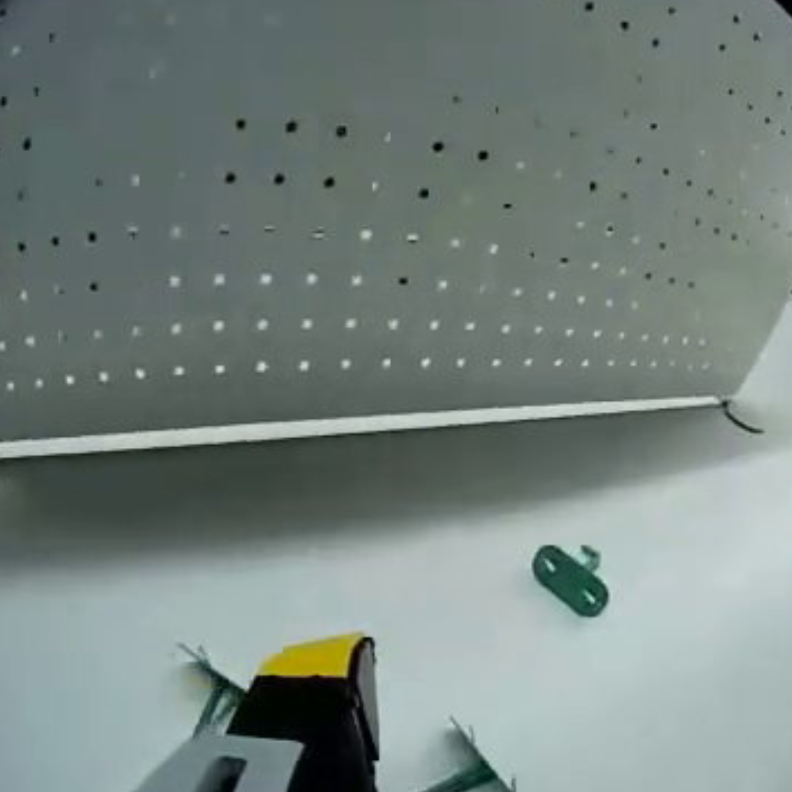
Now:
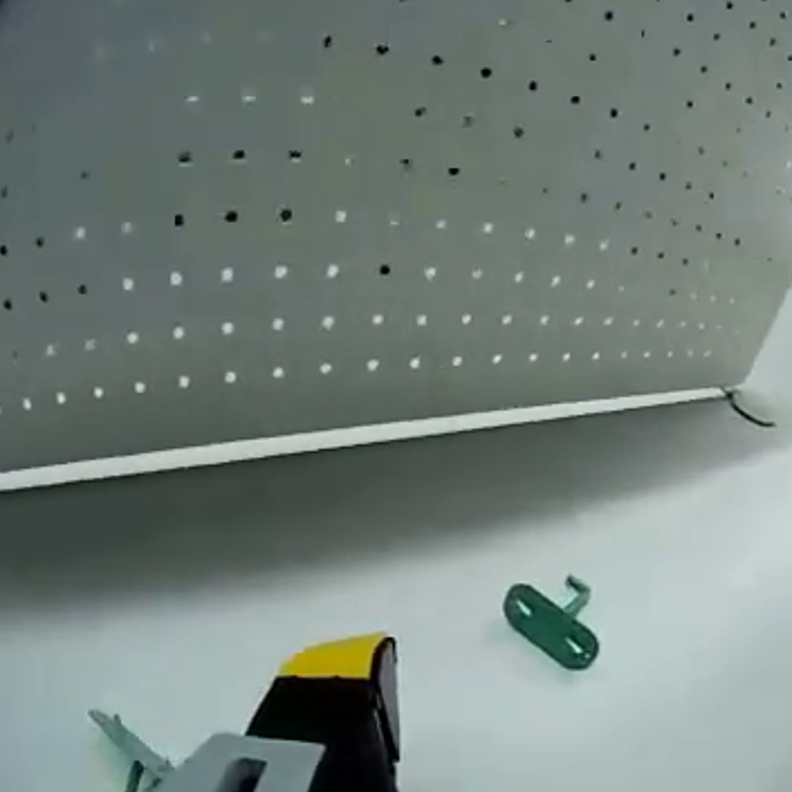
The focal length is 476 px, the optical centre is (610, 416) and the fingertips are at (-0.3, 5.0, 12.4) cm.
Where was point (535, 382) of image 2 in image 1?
[533, 385]
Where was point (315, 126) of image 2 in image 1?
[346, 156]
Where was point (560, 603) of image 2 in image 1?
[580, 562]
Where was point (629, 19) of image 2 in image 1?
[638, 67]
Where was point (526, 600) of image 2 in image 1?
[552, 558]
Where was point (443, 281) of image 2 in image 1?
[453, 293]
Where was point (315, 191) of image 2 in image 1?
[341, 212]
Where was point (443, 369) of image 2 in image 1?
[450, 369]
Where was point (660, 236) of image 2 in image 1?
[657, 257]
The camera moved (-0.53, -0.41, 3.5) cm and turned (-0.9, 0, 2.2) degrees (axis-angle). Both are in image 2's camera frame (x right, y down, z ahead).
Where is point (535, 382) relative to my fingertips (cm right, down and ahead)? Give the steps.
In image 1: (533, 385)
Lens distortion: small
Without the rotation = (533, 385) rotated by (0.9, 0, -2.2) degrees = (532, 380)
Disparity in x = 532 − 535 = -3 px, too small to triangulate
Estimated depth ≈ 30.6 cm
Right of the camera = (x − centre x) × depth ÷ focal length = (535 − 610) × 30.6 ÷ 476 = -4.8 cm
Down from the camera = (y − centre y) × depth ÷ focal length = (382 − 416) × 30.6 ÷ 476 = -2.2 cm
From the fingertips = (right, down, depth) − fingertips = (-4.8, -2.2, 30.6) − (-0.3, 5.0, 12.4) = (-4.5, -7.2, 18.2) cm
Between the fingers? no
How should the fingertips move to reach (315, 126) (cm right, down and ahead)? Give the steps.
In image 1: (346, 156)
Lens distortion: too large to triangulate
Estimated depth ≈ 13.9 cm
Right of the camera ≈ -12.0 cm
Down from the camera ≈ -11.8 cm
From the fingertips = (right, down, depth) − fingertips = (-12.0, -11.8, 13.9) − (-0.3, 5.0, 12.4) = (-11.7, -16.8, 1.5) cm
Between the fingers? no
